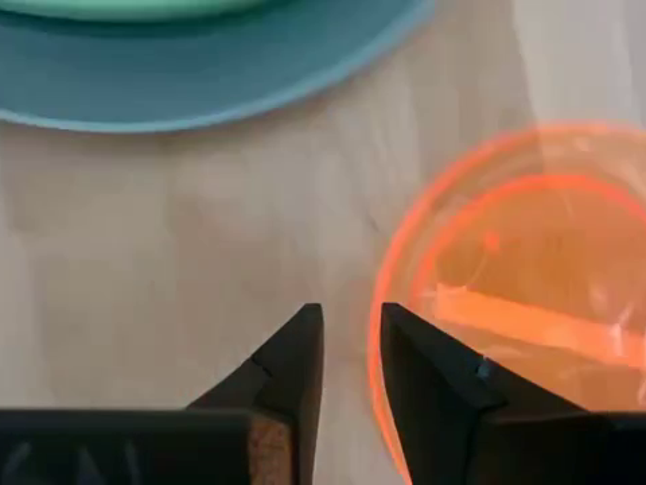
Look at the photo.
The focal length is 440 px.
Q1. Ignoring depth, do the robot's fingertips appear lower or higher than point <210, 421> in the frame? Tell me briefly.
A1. The robot's fingertips are higher in the frame.

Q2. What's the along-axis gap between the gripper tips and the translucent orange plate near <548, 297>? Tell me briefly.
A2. 0.049 meters or so.

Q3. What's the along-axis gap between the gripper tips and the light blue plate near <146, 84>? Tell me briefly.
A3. 0.041 meters or so.

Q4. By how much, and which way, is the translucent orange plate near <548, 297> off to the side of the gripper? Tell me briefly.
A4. 0.079 meters to the right, approximately.

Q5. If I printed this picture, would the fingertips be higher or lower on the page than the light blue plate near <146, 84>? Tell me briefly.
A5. In the picture, the fingertips appear lower than the light blue plate near <146, 84>.

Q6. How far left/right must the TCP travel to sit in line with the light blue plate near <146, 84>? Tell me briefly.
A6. Close to 0.058 meters to the left.

